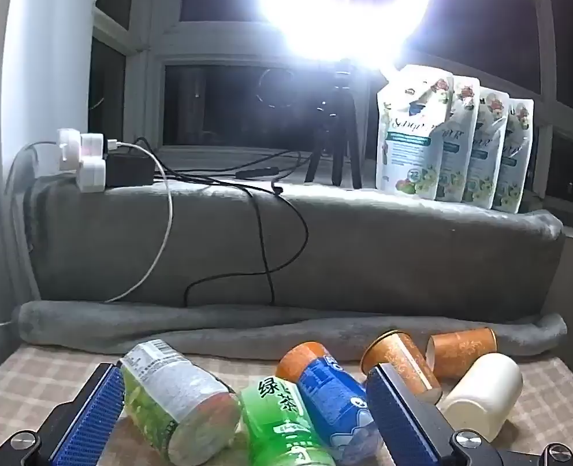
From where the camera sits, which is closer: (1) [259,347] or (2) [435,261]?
(1) [259,347]

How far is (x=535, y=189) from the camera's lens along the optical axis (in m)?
1.26

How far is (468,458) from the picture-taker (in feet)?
0.20

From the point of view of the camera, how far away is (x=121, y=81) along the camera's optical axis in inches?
37.52

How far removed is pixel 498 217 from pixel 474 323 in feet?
0.51

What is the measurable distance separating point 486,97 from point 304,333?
0.52 metres

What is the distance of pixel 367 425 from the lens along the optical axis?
0.819 ft

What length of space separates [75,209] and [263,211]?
236 millimetres

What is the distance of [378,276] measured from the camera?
1.470ft

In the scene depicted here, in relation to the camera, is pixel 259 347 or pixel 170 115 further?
pixel 170 115

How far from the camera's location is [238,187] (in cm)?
41.7

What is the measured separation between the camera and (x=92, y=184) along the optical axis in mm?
374

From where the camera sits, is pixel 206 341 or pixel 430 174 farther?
pixel 430 174

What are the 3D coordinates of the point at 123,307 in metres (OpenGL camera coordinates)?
(-0.200, -0.089, -0.399)

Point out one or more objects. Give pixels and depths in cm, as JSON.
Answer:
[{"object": "green cup", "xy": [286, 450], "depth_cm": 21.4}, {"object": "white cup", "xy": [483, 395], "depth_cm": 27.1}, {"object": "orange cup", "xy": [462, 348], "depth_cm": 37.4}, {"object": "silver-green cup", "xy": [178, 400], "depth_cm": 22.9}, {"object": "blue cup", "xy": [337, 407], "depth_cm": 26.9}]

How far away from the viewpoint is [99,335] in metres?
0.37

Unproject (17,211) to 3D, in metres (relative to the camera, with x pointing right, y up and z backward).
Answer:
(-0.352, 0.039, -0.372)

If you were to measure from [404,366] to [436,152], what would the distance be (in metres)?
0.35
